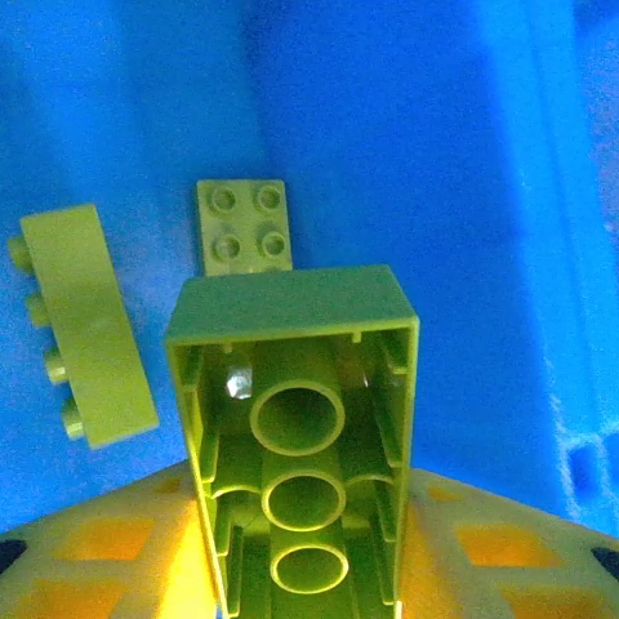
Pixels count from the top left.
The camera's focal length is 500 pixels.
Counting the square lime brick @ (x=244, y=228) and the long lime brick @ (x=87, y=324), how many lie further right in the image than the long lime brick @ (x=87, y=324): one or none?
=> One.
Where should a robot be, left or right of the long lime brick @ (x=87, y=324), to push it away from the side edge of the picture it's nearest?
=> Left.
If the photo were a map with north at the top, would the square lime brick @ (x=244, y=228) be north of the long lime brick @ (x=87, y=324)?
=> Yes.
